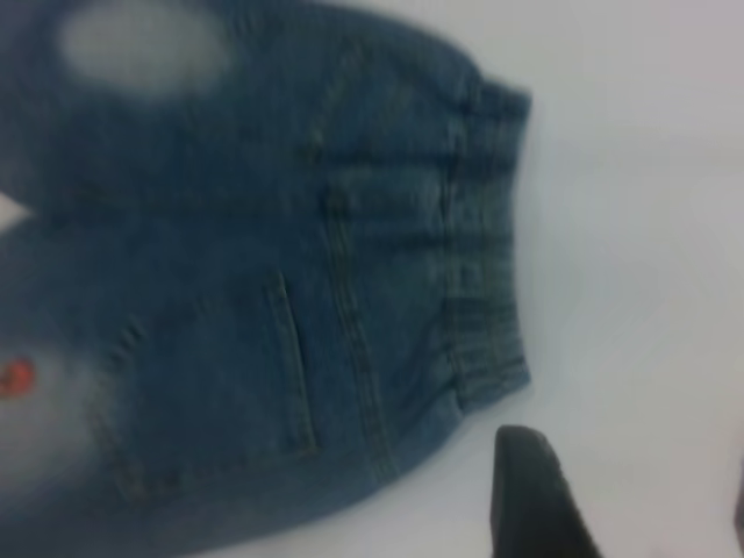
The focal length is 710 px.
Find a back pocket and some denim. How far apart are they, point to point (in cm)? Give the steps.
Back pocket: pixel (207, 390), depth ≈ 42.8 cm
Denim: pixel (259, 302), depth ≈ 44.5 cm
Offset across the image ≈ 6.0 cm
Depth offset = 44.5 - 42.8 = 1.7 cm
Distance = sqrt(offset across the image^2 + depth offset^2) = sqrt(6.0^2 + 1.7^2) = 6.2 cm
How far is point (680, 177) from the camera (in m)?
0.448
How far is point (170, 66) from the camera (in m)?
0.567
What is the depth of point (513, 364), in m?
0.382
